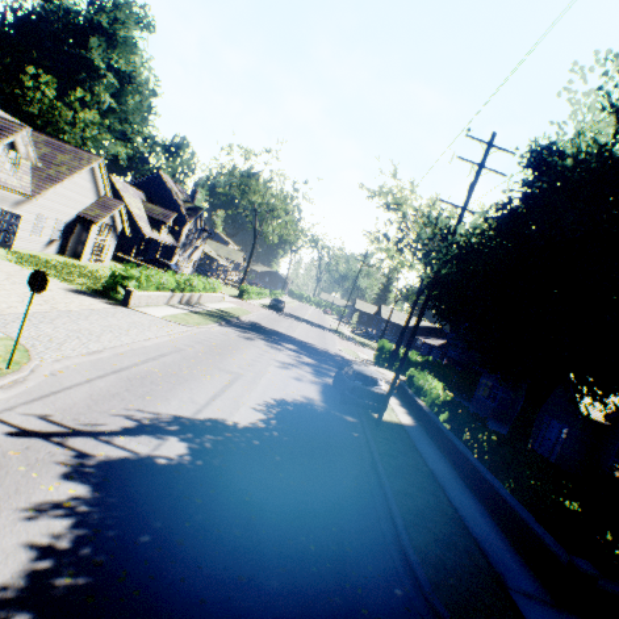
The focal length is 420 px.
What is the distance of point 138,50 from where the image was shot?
240 feet

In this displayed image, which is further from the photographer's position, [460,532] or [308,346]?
[308,346]

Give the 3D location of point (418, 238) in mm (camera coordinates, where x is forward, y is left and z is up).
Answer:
(15450, -3997, 2556)

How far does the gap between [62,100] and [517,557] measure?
80248 millimetres

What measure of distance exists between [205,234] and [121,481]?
58.2 metres

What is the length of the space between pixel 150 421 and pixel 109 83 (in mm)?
73204

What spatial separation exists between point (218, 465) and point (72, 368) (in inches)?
201

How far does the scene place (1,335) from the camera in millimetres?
11150

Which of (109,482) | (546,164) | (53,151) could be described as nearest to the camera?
(109,482)

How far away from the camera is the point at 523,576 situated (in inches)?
344

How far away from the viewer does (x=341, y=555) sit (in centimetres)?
721

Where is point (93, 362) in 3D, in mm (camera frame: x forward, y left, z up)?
(12012, 6149, -1531)

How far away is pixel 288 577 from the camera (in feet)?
20.1

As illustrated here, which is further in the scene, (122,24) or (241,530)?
(122,24)

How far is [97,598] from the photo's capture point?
465 cm

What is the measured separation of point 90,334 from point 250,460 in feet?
26.9

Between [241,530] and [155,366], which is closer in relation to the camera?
[241,530]

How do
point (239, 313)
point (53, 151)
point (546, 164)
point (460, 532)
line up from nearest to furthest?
point (460, 532), point (546, 164), point (53, 151), point (239, 313)

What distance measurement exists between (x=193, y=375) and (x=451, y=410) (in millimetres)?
11261

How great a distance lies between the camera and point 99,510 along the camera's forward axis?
6.07 m

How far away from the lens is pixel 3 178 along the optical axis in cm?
2428

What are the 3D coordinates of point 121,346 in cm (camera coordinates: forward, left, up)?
(1449, 646, -130)

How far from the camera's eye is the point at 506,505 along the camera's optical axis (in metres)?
11.2
